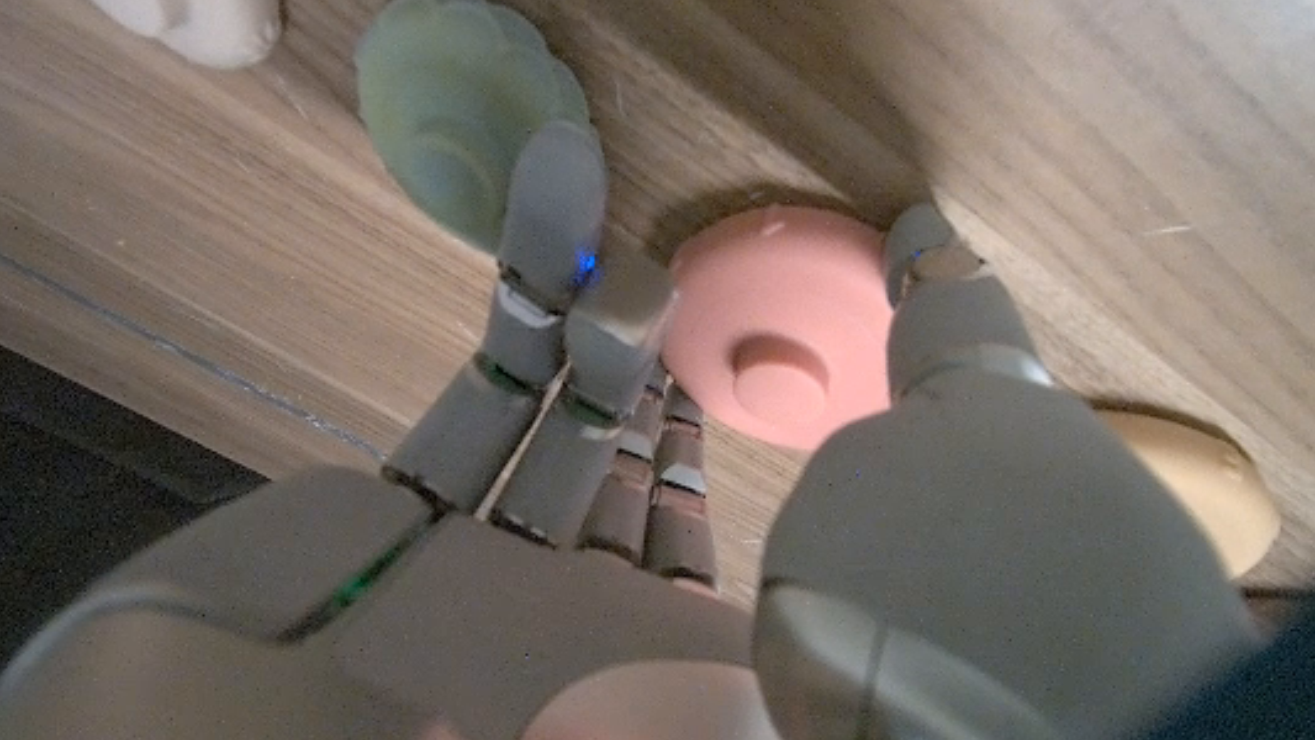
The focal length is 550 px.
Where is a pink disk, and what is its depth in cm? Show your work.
Pixel: (778, 336)
Opposite edges: (772, 441), (784, 207)
Apparent size = √((784 - 772)² + (441 - 207)²) = 234 px
Physical size ≈ 5.9 cm
Depth = focal length · physical size / apparent size = 550 · 5.9 / 234 = 13.9 cm
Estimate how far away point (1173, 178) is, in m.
0.109
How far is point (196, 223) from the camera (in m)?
0.242
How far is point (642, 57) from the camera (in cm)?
12.5
